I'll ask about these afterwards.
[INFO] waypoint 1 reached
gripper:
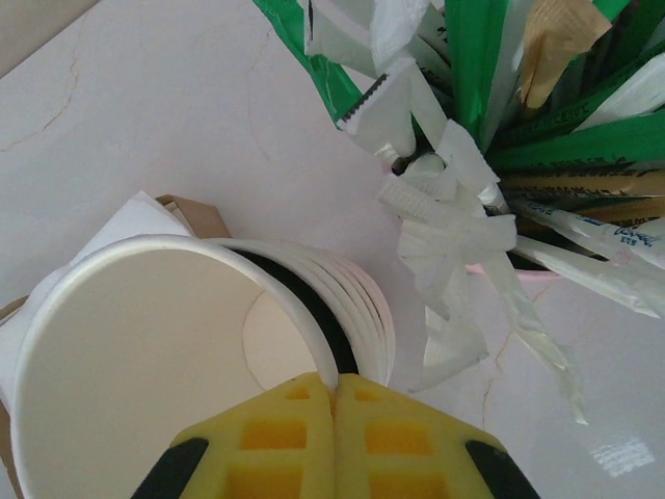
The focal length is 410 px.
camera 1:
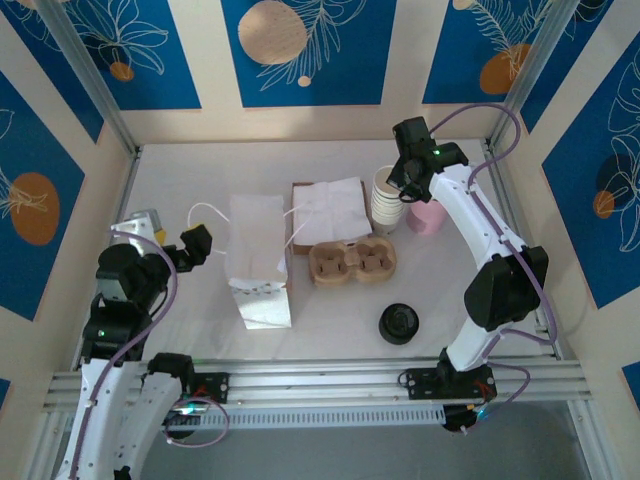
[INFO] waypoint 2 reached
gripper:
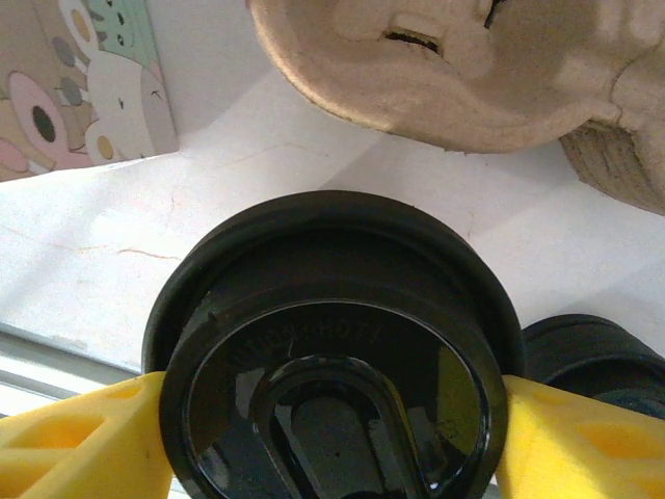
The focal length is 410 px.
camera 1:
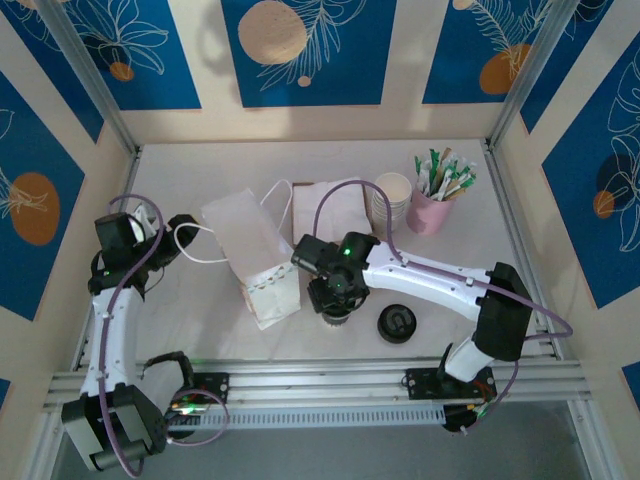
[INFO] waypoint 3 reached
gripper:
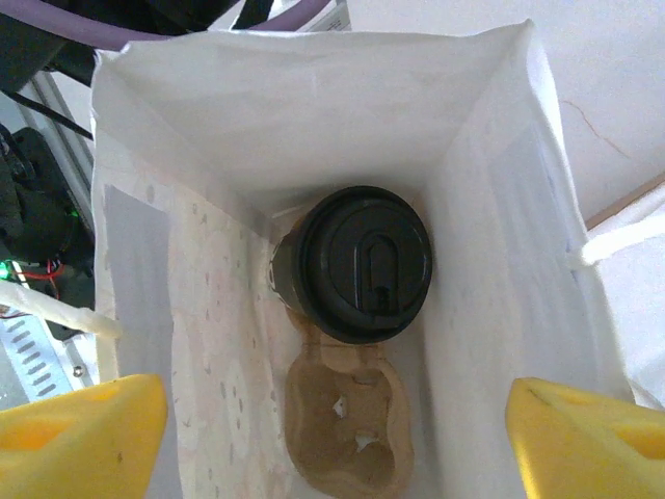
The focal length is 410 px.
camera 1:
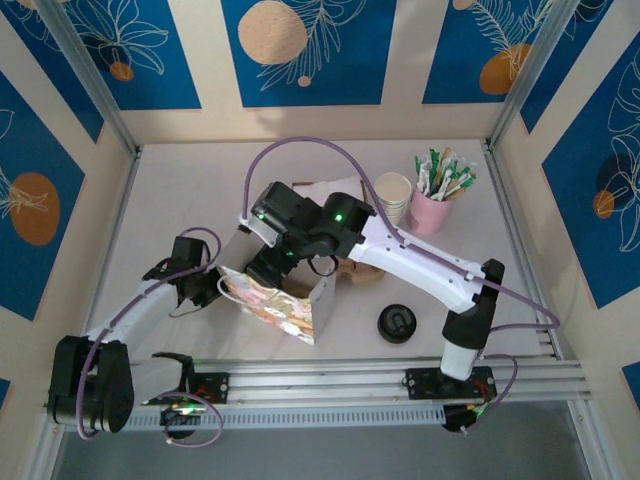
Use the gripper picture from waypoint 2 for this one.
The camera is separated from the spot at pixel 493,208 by 20 centimetres.
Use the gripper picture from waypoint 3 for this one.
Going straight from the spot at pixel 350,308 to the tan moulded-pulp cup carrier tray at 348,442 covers 17 centimetres.
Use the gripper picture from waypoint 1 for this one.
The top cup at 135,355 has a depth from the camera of 13 centimetres.
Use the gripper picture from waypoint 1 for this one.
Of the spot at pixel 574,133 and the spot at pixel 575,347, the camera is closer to the spot at pixel 574,133.
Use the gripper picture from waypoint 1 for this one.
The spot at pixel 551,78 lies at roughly 11 centimetres from the camera.
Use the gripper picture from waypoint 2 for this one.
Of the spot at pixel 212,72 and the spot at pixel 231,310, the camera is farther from the spot at pixel 212,72.
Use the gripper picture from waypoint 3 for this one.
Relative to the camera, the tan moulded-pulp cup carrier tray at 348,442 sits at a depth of 32 centimetres.
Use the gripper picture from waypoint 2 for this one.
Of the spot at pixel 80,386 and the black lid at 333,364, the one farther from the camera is the spot at pixel 80,386.
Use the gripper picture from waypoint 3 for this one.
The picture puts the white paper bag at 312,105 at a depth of 14 centimetres.
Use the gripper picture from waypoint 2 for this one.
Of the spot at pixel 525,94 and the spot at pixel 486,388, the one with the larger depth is the spot at pixel 525,94.
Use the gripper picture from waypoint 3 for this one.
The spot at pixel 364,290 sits 22 centimetres from the camera.
